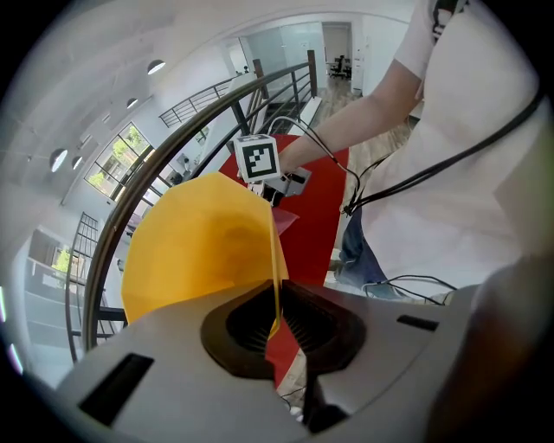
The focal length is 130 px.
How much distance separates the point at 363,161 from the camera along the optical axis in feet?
5.037

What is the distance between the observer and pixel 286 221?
0.325m

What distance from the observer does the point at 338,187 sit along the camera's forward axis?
455mm

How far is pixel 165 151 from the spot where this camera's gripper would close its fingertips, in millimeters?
689

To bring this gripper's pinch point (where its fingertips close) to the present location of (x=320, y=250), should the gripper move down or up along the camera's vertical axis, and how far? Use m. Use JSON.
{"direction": "down", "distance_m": 0.044}

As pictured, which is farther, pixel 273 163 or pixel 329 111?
pixel 329 111

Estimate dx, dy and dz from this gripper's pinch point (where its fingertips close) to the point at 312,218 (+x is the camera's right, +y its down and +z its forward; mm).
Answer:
(109, -50, 310)

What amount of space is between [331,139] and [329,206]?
0.785 feet

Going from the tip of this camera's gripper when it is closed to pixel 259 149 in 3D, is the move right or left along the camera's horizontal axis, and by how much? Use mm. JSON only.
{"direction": "left", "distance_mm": 37}

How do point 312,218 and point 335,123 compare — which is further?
point 312,218

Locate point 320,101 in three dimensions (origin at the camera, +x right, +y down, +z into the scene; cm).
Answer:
(106.8, -285.9, 250.3)

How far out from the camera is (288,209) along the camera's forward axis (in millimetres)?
451

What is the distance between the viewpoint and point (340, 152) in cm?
53.3

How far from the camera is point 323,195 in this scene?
451mm

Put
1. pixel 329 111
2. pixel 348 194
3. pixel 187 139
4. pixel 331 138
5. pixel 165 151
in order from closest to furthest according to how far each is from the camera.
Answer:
pixel 331 138, pixel 165 151, pixel 187 139, pixel 348 194, pixel 329 111

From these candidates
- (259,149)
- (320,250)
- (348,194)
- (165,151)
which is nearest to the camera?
(259,149)

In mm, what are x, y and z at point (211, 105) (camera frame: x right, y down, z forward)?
(-376, -641, 566)

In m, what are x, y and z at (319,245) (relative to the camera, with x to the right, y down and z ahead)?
(0.127, 0.083, 0.377)

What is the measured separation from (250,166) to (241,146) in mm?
35

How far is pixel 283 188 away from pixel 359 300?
214 mm

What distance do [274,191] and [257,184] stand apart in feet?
0.124

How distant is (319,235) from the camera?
0.391 meters

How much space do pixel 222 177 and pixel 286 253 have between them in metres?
0.302

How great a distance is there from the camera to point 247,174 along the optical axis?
0.680ft

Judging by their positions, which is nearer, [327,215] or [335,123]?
[335,123]

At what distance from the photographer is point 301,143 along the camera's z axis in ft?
0.796

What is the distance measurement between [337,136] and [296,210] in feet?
0.871
